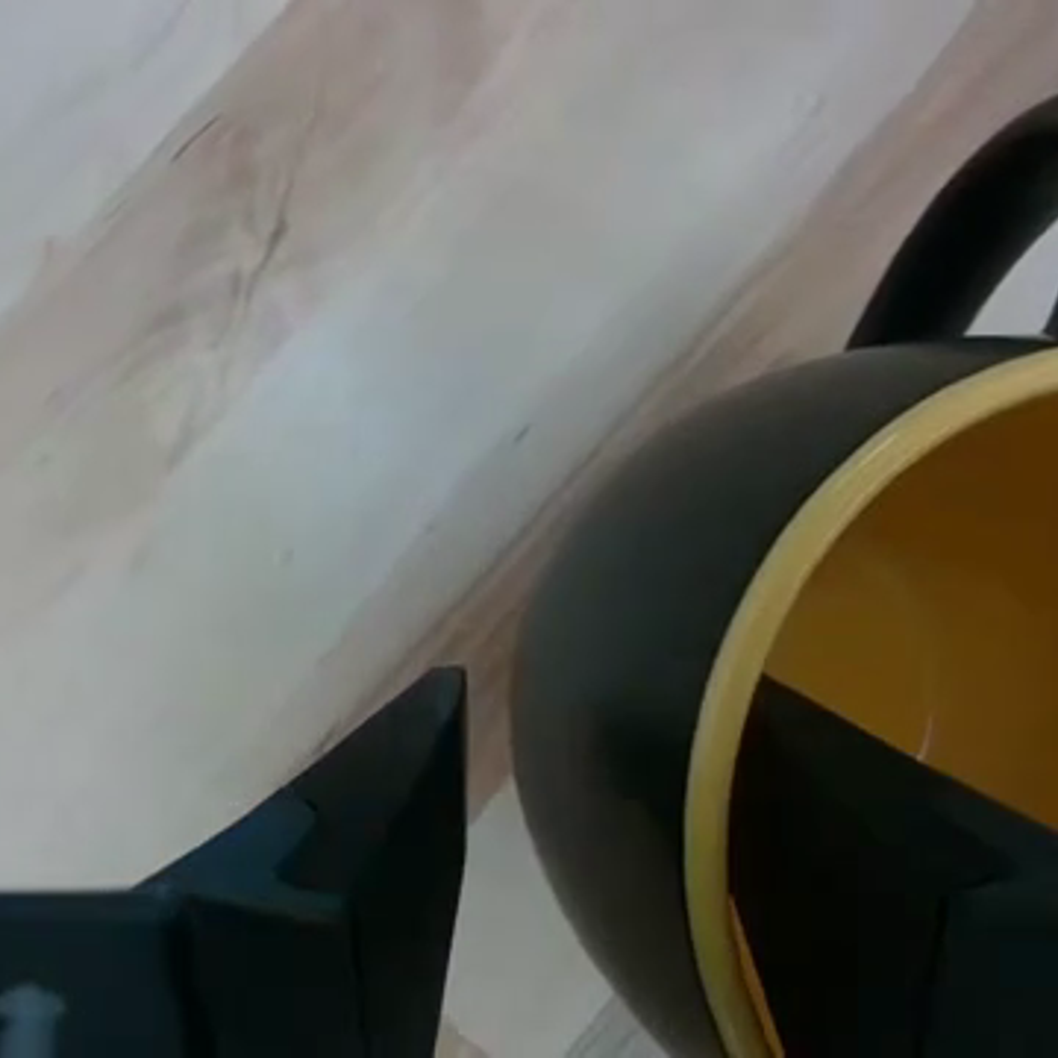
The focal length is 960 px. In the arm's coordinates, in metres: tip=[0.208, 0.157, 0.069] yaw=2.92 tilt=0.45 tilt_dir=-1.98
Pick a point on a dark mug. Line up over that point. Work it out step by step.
Dark mug: at (1047, 545)
Where the gripper would land: (579, 704)
Offset right in the picture ≈ 0.068 m
Offset up in the picture ≈ 0.020 m
Picture right, in the arm's axes = (cos(yaw), sin(yaw)) = (cos(2.92), sin(2.92)) = (-0.976, 0.220)
Picture up, in the arm's axes = (-sin(yaw), cos(yaw)) = (-0.220, -0.976)
Move = offset right × picture right + offset up × picture up = 0.068 × (-0.976, 0.220) + 0.020 × (-0.220, -0.976) = (-0.071, -0.005) m
Target = tip + move = (0.208, 0.157) + (-0.071, -0.005) = (0.137, 0.152) m
Distance to move = √((-0.071)² + (-0.005)²) = 0.071 m
Lined up to begin with (within 0.02 m)? 0.071 ≥ 0.02, so no
